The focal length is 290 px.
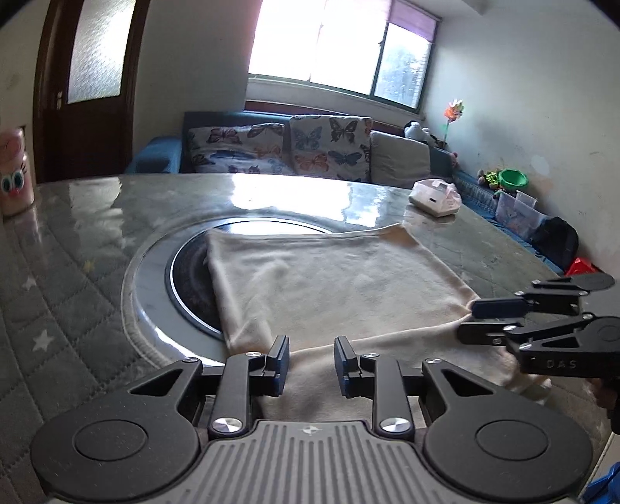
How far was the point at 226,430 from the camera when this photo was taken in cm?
5.8

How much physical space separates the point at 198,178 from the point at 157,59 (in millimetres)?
1644

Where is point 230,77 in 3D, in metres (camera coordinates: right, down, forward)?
(-0.554, -1.320, 1.585)

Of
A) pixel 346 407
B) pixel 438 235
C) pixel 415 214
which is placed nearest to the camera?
pixel 346 407

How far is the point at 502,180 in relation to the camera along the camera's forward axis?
1838 mm

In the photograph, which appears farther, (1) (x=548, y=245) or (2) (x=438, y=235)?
(1) (x=548, y=245)

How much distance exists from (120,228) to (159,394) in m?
0.330

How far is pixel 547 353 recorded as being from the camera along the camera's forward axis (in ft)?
0.411

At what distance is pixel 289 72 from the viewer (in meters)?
2.276

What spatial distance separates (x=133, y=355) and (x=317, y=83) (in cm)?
293.7

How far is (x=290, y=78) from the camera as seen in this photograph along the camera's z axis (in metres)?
2.274

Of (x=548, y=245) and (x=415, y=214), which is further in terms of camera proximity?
(x=548, y=245)

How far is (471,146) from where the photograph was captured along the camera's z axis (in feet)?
7.577

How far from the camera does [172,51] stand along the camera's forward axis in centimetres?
130.9

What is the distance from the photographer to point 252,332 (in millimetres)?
205

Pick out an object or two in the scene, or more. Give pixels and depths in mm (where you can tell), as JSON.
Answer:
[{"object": "cream garment", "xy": [329, 278], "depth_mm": 307}, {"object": "quilted table cover", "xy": [58, 271]}, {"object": "sofa", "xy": [291, 147], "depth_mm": 1780}, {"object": "round glass inset", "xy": [186, 271]}]

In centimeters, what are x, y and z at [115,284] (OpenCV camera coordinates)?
(-19.0, 1.2, 23.3)

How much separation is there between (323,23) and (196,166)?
6.767 feet
